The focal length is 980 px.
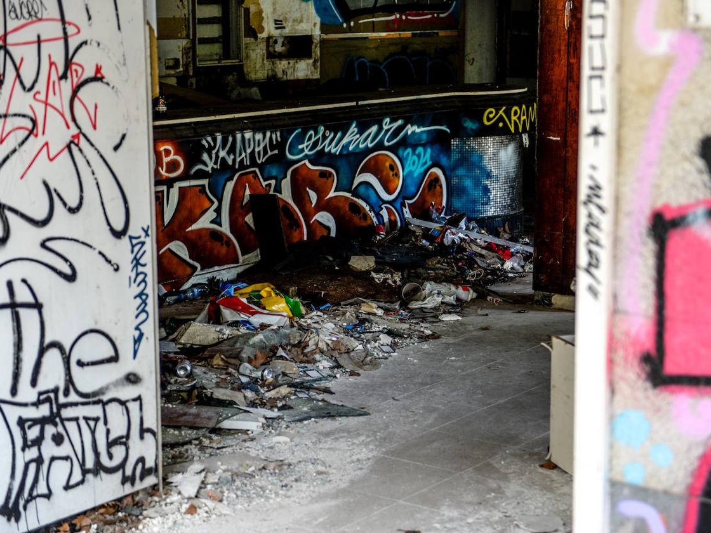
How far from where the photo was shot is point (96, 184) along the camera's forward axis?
17.8 ft

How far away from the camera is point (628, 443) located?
3.40 m

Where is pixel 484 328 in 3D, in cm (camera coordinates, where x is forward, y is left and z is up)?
(1031, -135, -65)

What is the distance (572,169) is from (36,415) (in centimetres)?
698

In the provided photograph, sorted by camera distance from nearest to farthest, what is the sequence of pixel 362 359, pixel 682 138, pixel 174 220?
pixel 682 138
pixel 362 359
pixel 174 220

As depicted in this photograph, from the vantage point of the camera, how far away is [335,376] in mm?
8585

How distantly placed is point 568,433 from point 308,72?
1469 centimetres

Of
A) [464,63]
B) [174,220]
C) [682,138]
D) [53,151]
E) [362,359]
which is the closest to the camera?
[682,138]

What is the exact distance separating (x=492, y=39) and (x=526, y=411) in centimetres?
1420

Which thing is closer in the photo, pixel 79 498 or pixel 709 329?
pixel 709 329

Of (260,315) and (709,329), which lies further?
(260,315)

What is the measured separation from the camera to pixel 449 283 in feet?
37.8

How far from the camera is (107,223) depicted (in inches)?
216

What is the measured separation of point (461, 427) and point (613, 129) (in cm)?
441

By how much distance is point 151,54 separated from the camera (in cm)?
571

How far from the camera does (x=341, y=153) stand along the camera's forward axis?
13.1m

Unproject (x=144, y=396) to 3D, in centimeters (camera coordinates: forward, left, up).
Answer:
(580, 125, -77)

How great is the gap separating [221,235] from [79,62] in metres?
6.38

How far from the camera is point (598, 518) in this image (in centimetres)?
347

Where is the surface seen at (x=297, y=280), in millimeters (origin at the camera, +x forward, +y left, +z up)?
(11107, 659, -162)

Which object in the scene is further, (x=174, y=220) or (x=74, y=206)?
(x=174, y=220)

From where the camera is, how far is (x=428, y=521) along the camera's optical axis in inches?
227

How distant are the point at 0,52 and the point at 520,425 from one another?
453 cm
